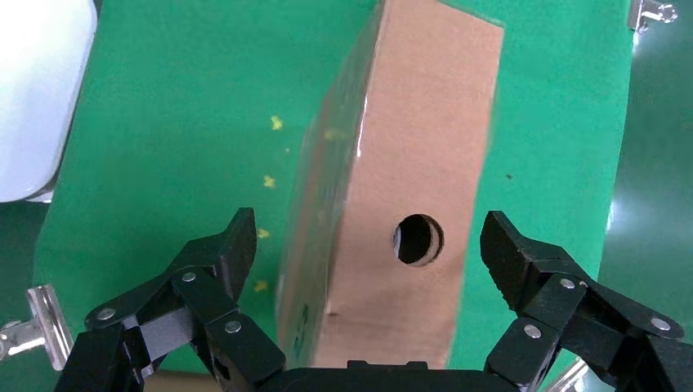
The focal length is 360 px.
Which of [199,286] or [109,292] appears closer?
[199,286]

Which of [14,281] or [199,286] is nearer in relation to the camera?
[199,286]

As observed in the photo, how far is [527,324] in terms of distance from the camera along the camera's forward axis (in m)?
0.086

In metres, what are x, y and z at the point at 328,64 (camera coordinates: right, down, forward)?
(-0.022, -0.149, 0.393)

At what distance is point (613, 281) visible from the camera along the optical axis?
17.48 inches

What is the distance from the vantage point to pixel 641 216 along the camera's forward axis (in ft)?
1.484

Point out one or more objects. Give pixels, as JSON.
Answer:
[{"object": "cardboard box", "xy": [409, 196]}]

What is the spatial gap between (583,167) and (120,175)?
20.85 inches

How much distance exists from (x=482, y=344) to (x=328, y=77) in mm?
354

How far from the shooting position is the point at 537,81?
0.439 m

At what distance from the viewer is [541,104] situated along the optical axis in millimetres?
439

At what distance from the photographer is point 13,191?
33.8 centimetres

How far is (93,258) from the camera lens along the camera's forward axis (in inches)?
13.67

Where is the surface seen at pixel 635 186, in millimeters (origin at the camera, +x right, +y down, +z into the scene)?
(368, -17, 453)

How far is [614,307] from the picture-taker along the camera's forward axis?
0.095 m

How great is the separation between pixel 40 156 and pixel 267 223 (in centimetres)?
22.6

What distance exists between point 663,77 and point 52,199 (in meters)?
0.728

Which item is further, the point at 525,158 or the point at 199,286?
the point at 525,158
